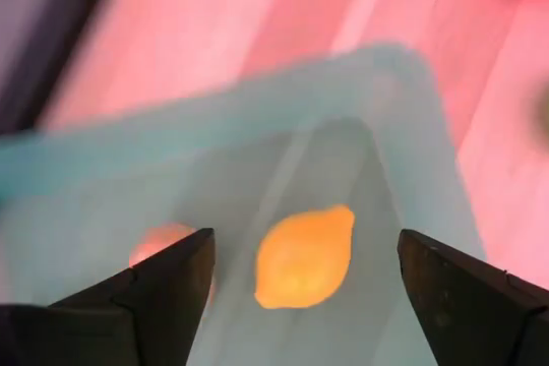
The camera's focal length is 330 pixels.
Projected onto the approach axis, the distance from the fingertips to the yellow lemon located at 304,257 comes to 0.030 m.
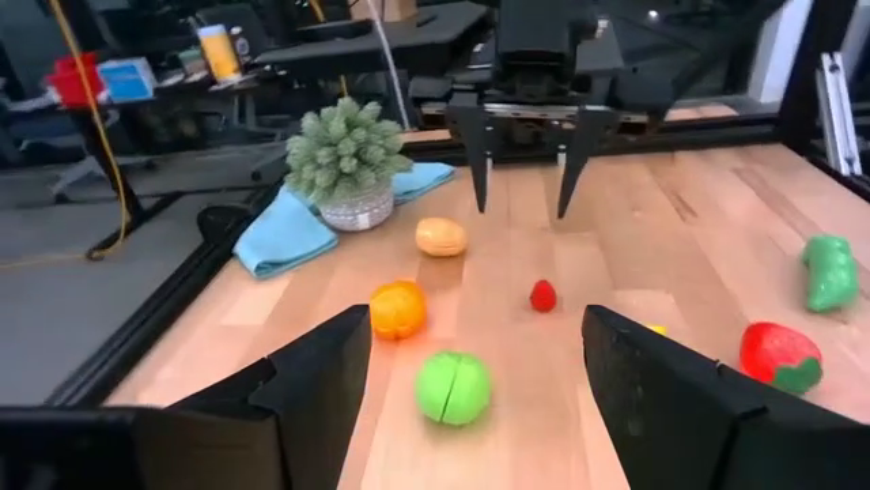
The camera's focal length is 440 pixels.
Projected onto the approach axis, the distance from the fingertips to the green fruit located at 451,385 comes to 0.140 m.
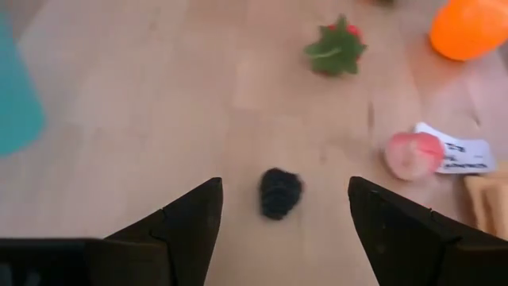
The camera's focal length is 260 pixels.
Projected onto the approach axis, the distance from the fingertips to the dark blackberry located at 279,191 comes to 0.015 m.
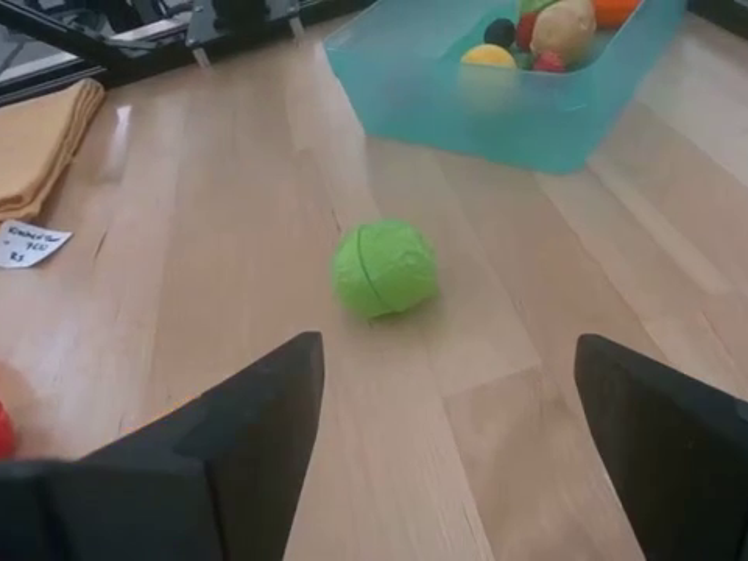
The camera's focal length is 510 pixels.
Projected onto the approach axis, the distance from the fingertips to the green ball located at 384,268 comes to 0.127 m.
